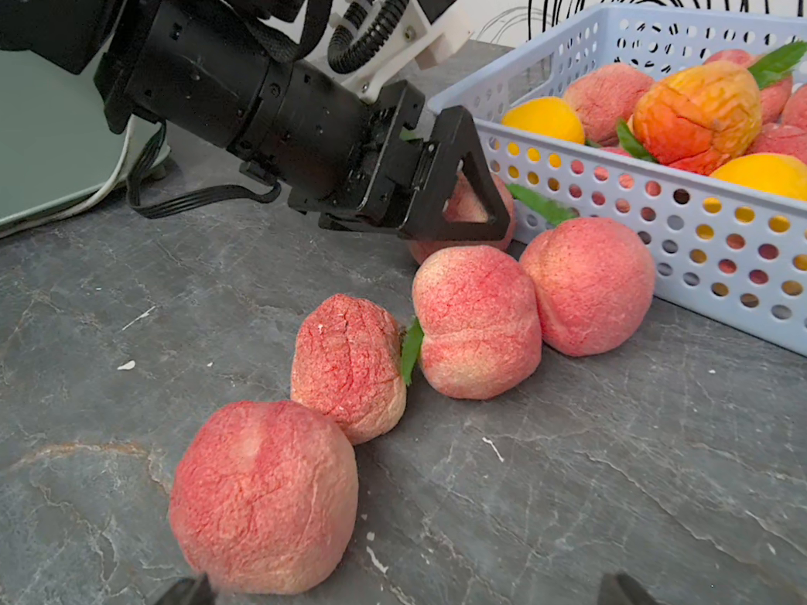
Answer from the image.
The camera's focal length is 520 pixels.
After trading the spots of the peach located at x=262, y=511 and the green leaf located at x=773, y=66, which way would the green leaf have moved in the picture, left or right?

left

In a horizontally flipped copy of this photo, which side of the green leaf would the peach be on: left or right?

right

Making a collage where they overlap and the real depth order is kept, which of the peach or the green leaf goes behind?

the green leaf

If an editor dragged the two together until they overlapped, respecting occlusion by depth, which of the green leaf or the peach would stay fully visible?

the peach

